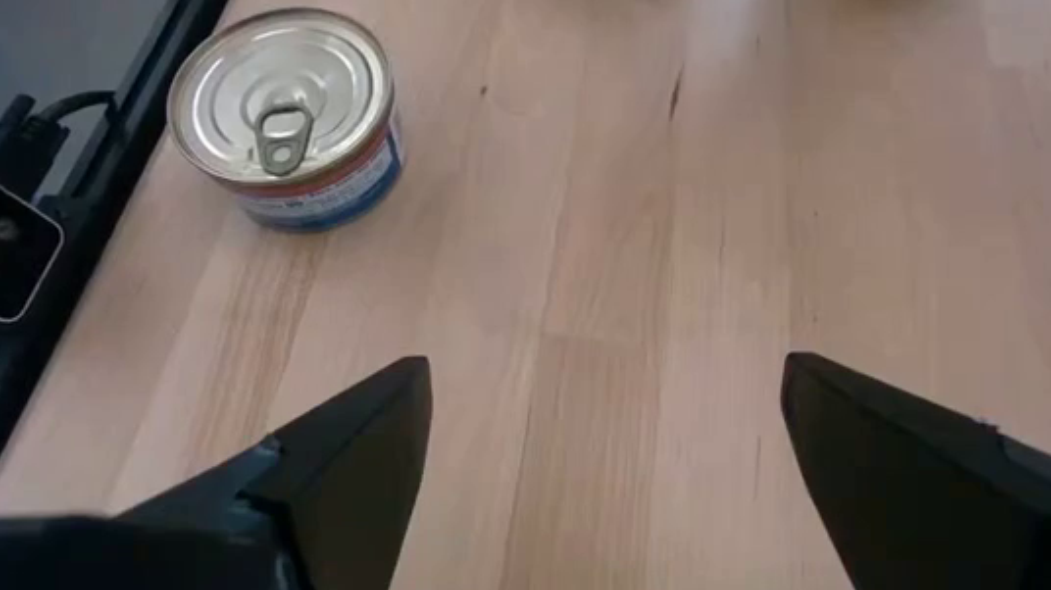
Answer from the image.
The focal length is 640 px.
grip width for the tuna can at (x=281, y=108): 8.0 cm
